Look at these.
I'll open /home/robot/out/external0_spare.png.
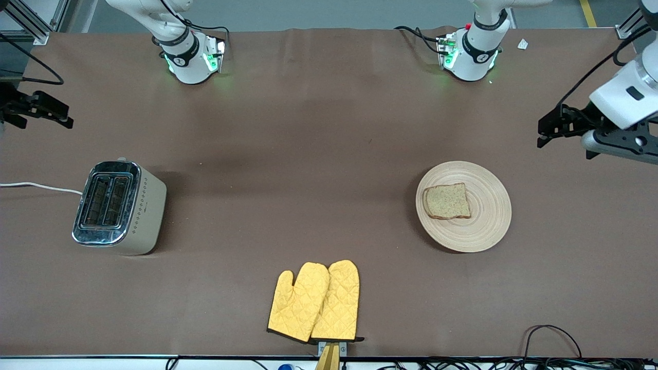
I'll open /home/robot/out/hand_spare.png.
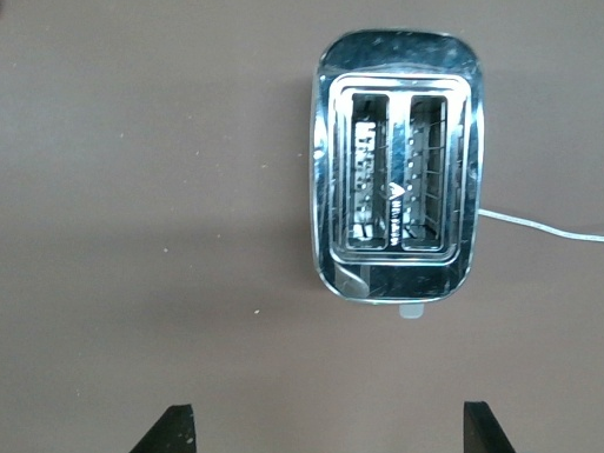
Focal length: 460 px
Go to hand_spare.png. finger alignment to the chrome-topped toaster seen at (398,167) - Right: 0.048 m, up: 0.100 m.
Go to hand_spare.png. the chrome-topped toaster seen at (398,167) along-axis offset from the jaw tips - 0.258 m.
